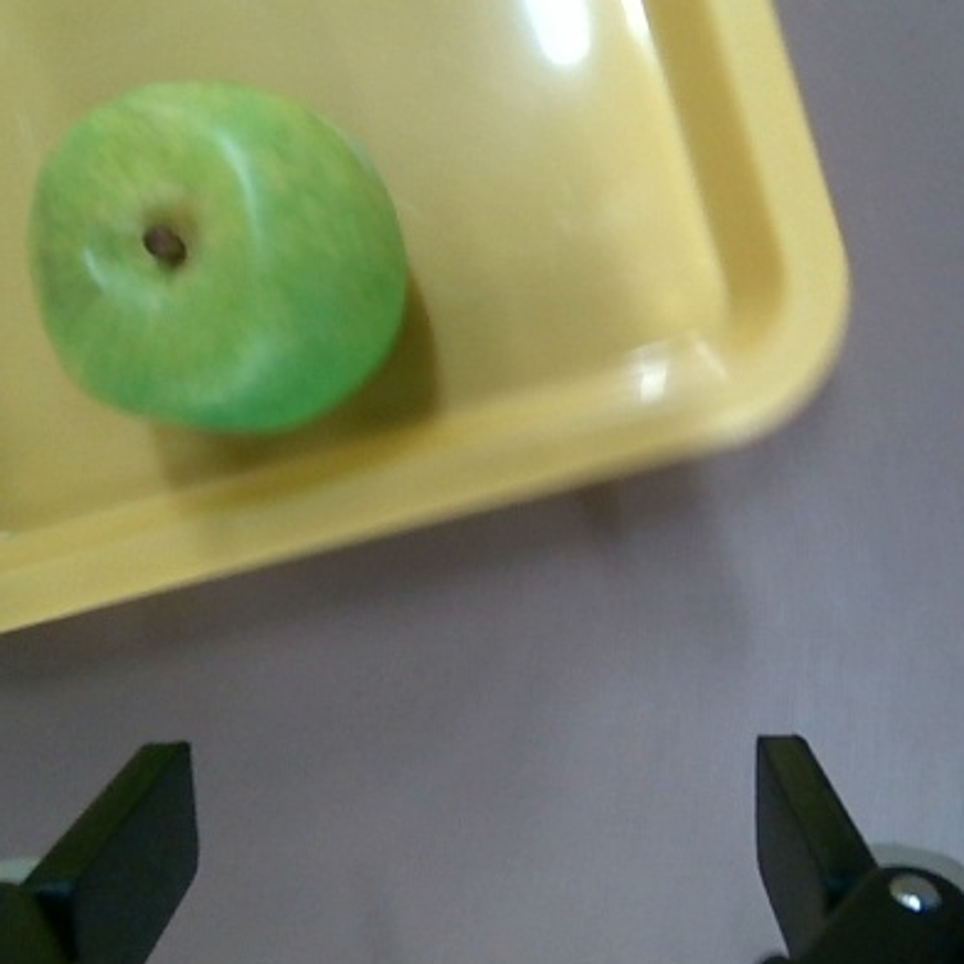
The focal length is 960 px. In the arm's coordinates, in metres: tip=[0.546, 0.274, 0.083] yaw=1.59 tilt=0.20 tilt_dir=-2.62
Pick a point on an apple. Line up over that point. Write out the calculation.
Apple: pixel (218, 255)
Spot straight below the gripper: (527, 654)
Gap right in the image ≈ -0.051 m
Gap up in the image ≈ 0.092 m
Image right, in the arm's axes = (cos(yaw), sin(yaw)) = (cos(1.59), sin(1.59)) = (-0.019, 1.000)
Image up, in the arm's axes = (-sin(yaw), cos(yaw)) = (-1.000, -0.019)
Move = gap right * image right + gap up * image up = -0.051 * (-0.019, 1.000) + 0.092 * (-1.000, -0.019) = (-0.091, -0.053) m
New position = tip + move = (0.546, 0.274) + (-0.091, -0.053) = (0.455, 0.221) m
Length of the move = sqrt((-0.091)^2 + (-0.053)^2) = 0.105 m
Lined up to begin with (within 0.02 m)? 0.105 >= 0.02, so no
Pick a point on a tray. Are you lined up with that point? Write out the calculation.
Tray: pixel (560, 107)
Spot straight below the gripper: (527, 654)
Gap right in the image ≈ 0.012 m
Gap up in the image ≈ 0.146 m
Image right, in the arm's axes = (cos(yaw), sin(yaw)) = (cos(1.59), sin(1.59)) = (-0.019, 1.000)
Image up, in the arm's axes = (-sin(yaw), cos(yaw)) = (-1.000, -0.019)
Move = gap right * image right + gap up * image up = 0.012 * (-0.019, 1.000) + 0.146 * (-1.000, -0.019) = (-0.146, 0.009) m
New position = tip + move = (0.546, 0.274) + (-0.146, 0.009) = (0.400, 0.283) m
Length of the move = sqrt((-0.146)^2 + 0.009^2) = 0.146 m
Lined up (within 0.02 m)? 0.146 >= 0.02, so no
